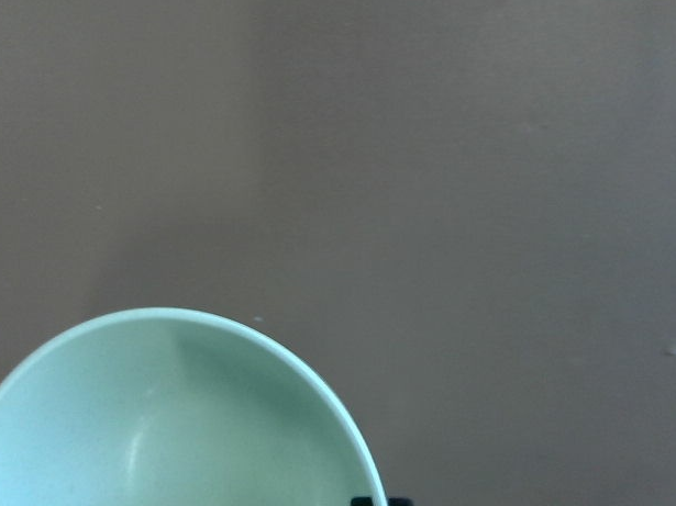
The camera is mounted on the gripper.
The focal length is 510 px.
<question>Which is nearer in depth, the point at (x=653, y=239) or the point at (x=102, y=244)? Reply in plain English.</question>
<answer>Out of the point at (x=653, y=239) and the point at (x=102, y=244), closest to the camera is the point at (x=653, y=239).</answer>
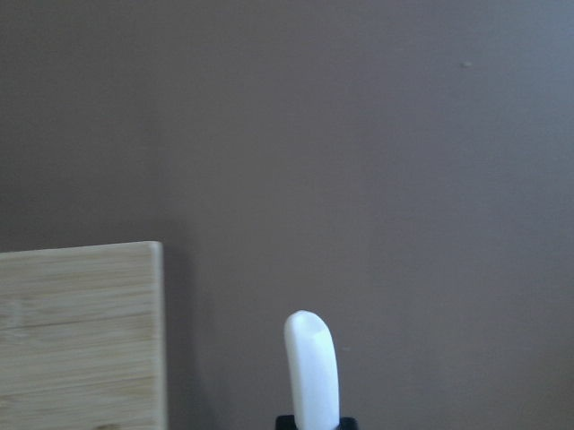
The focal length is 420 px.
<question>Which is nearer in depth, the point at (x=412, y=373) or the point at (x=45, y=325)? Reply in plain English.</question>
<answer>Out of the point at (x=412, y=373) and the point at (x=45, y=325), closest to the camera is the point at (x=45, y=325).</answer>
